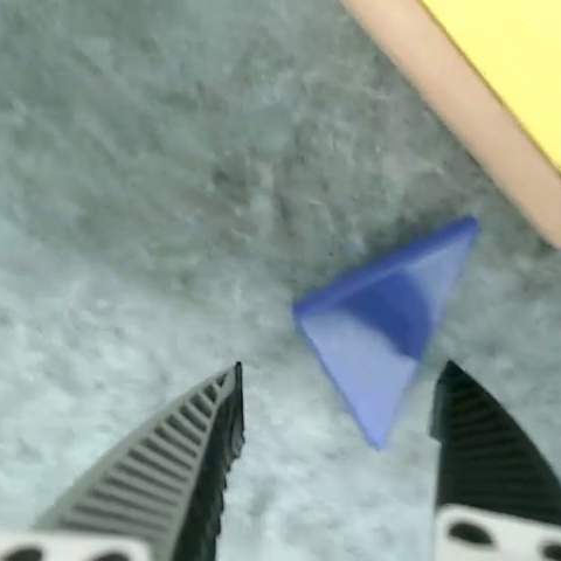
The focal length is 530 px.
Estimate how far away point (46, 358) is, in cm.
14.7
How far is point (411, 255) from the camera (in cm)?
12.7
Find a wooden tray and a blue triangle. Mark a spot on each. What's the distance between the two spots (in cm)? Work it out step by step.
Wooden tray: at (472, 105), depth ≈ 11.6 cm
Blue triangle: at (385, 321), depth ≈ 13.2 cm
Offset across the image ≈ 5.1 cm
Depth offset = 13.2 - 11.6 = 1.6 cm
Straight-line distance = √(offset across the image² + depth offset²) = √(5.1² + 1.6²) = 5.3 cm
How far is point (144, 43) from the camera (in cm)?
11.6
